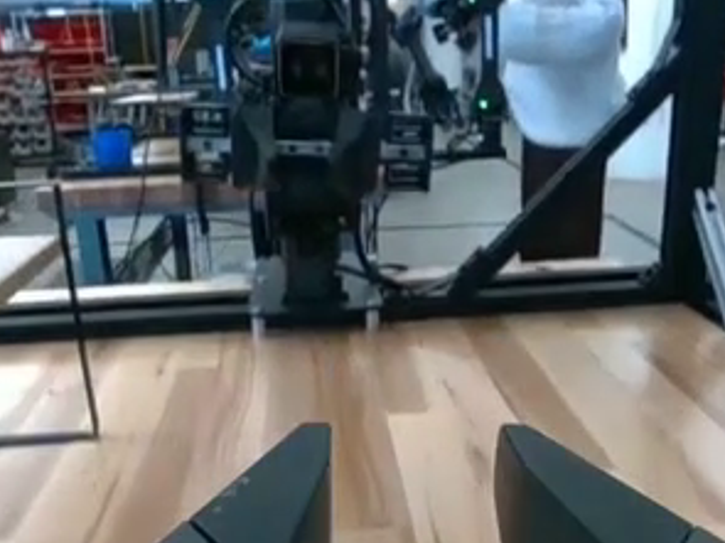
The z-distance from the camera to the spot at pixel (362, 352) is 693 millimetres.
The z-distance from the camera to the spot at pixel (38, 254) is 462 millimetres.
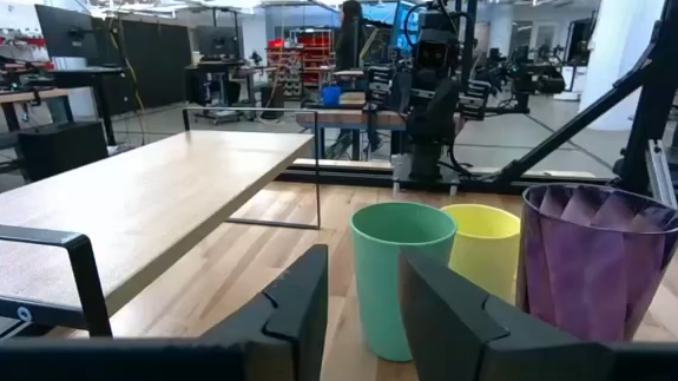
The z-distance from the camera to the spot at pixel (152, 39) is 4418 millimetres.
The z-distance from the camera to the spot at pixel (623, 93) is 645 millimetres.
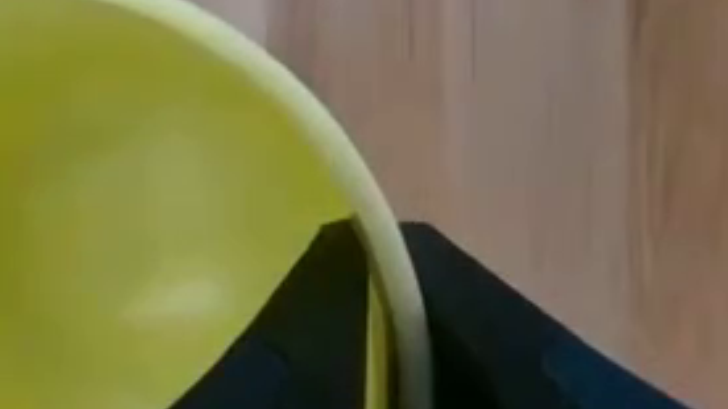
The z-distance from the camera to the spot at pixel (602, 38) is 211 millimetres.
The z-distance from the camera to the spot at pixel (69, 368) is 145 millimetres.
